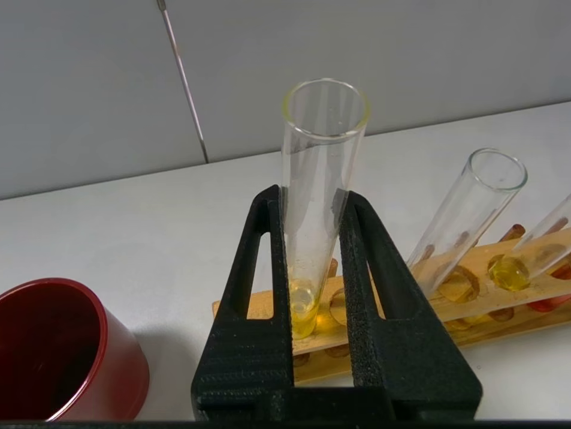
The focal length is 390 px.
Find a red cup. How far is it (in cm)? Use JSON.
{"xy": [45, 363], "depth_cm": 25.3}
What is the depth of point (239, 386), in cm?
7.0
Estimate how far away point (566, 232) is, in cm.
16.9
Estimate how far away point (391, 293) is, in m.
0.092
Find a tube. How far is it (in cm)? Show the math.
Position in the image: (489, 182)
Edges: (442, 202), (480, 234)
Size in pixels = sqrt((480 - 442)**2 + (234 - 202)**2) = 50 px
Real size ~ 1.7 cm
Distance from the camera = focal length * real size / size in pixels = 390 * 1.7 / 50 = 13.3 cm
